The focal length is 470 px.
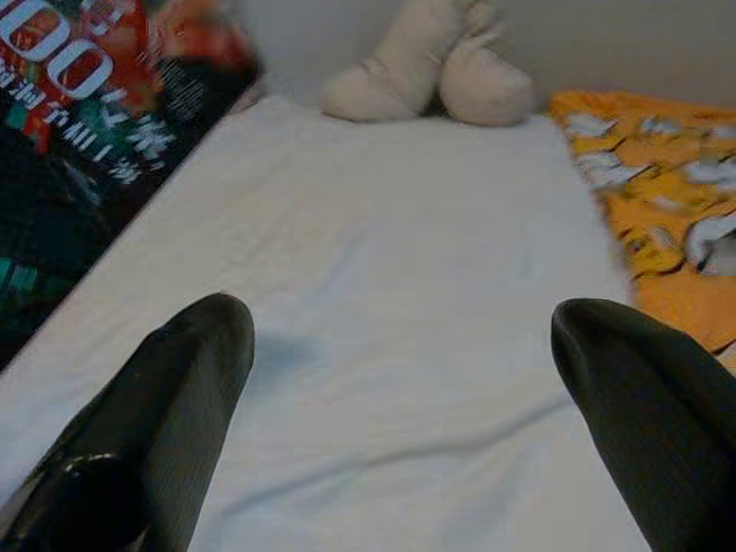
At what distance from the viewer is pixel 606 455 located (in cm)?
8.5

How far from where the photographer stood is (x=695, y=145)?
0.836 meters

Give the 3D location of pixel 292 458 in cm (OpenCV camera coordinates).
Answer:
(-4.4, 10.8, 27.3)

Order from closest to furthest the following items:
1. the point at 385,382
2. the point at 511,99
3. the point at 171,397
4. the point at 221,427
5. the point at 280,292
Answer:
the point at 171,397 → the point at 221,427 → the point at 385,382 → the point at 280,292 → the point at 511,99

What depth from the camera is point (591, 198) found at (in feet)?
2.079

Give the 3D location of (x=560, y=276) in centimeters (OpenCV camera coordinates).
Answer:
(18.9, 0.3, 45.8)

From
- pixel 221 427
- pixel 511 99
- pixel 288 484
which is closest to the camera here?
pixel 221 427

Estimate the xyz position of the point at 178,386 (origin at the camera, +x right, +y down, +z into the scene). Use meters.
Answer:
(-0.027, 0.016, 0.066)

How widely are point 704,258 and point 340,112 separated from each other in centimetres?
77.4

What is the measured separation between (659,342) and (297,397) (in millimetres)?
267

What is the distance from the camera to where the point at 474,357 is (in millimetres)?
351

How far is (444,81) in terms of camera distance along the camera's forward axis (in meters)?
1.030

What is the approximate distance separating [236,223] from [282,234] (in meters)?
0.065

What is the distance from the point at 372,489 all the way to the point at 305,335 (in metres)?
0.144

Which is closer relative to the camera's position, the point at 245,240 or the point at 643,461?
the point at 643,461

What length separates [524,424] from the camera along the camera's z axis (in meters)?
0.295

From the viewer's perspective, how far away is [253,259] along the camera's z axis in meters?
0.482

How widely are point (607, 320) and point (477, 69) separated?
1020 mm

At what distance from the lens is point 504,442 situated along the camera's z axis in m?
0.284

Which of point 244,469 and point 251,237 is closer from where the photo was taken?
point 244,469

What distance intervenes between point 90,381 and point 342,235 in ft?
0.957

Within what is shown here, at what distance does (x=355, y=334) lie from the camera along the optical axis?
37.3 cm

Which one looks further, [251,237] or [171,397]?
[251,237]
